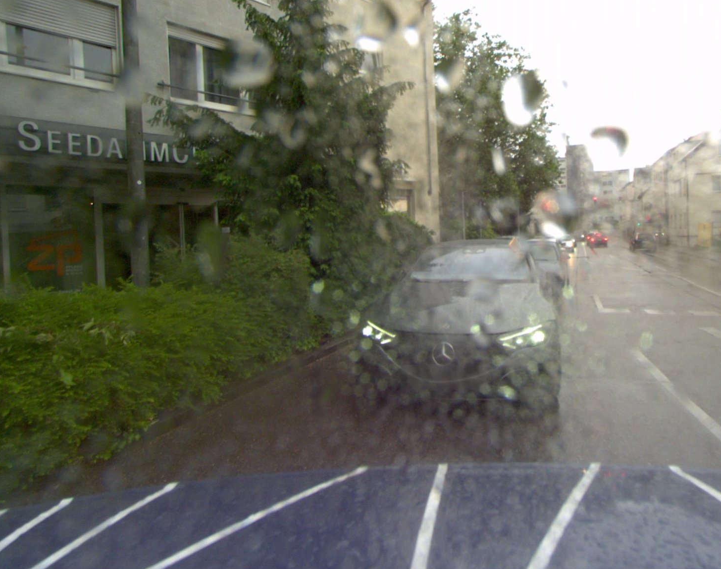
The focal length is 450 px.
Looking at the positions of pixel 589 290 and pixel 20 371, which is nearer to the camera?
pixel 20 371

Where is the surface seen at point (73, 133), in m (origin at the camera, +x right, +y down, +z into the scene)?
(-4.69, -2.59, 8.44)

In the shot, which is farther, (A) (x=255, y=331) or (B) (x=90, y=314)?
(A) (x=255, y=331)

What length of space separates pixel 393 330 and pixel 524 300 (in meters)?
1.51

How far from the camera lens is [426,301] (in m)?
4.70

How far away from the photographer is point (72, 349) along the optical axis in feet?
12.7

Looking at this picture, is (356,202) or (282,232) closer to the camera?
(282,232)

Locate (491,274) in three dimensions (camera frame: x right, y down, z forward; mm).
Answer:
(2139, -143, 6914)

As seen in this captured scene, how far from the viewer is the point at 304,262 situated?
6729 mm

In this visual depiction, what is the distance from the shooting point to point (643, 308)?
9273mm

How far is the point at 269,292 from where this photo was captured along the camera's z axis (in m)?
5.71

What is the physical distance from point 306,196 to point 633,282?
12055mm

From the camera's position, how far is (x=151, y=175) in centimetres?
928

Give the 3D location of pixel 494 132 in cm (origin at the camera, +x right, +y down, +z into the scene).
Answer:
(903, -1005, 2798)

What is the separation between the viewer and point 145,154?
8.92 m

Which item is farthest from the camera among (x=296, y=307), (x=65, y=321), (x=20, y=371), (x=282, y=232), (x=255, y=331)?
(x=282, y=232)

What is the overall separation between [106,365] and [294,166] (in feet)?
17.7

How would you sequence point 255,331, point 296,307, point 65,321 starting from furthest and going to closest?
point 296,307 > point 255,331 > point 65,321

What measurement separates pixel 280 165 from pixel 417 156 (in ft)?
36.3

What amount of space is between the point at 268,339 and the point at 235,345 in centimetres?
93

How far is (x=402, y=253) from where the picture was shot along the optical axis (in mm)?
10410

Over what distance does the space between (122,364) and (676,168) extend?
152ft

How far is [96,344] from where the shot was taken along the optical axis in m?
4.04
